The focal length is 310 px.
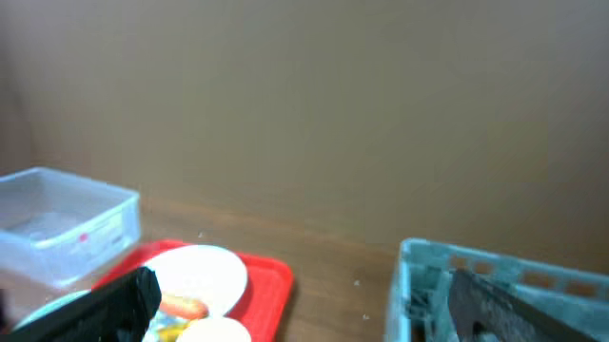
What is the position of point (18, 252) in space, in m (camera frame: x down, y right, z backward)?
(0.126, -0.434, -0.469)

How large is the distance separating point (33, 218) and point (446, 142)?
2.836 feet

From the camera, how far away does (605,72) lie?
0.423 meters

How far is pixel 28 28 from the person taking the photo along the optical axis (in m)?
0.718

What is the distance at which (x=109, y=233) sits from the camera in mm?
538

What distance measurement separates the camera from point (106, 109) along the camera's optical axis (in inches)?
28.90

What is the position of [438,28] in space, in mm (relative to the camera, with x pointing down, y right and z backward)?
(-215, 208, -466)

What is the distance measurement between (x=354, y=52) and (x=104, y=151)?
2.208ft

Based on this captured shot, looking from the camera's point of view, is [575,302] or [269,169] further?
[269,169]

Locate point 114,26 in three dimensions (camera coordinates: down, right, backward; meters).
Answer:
(-0.304, -0.394, -0.644)

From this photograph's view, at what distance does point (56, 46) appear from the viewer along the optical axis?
0.712m

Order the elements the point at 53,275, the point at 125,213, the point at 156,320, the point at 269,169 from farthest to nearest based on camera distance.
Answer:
the point at 269,169, the point at 125,213, the point at 53,275, the point at 156,320

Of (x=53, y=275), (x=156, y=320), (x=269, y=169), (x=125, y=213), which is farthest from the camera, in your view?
(x=269, y=169)

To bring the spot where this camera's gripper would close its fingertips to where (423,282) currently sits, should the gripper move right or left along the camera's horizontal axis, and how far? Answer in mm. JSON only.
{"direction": "right", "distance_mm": 196}

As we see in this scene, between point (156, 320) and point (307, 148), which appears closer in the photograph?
point (156, 320)

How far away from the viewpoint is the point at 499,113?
0.481 metres

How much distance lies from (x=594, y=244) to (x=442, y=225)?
230 mm

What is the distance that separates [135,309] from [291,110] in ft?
1.736

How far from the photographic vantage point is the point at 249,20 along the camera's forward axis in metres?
0.552

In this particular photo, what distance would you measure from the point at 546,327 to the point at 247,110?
1.964 ft

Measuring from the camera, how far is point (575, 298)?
16.75 inches

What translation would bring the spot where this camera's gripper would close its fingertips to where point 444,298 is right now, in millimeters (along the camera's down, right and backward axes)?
(147, 202, -337)

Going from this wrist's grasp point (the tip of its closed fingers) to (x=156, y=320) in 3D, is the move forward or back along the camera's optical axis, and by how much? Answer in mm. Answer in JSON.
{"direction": "forward", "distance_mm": 328}

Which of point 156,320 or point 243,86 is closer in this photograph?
point 156,320

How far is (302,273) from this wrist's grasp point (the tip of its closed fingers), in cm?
47.5

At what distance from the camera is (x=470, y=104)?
1.606 ft

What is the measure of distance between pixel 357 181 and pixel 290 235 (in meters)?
0.182
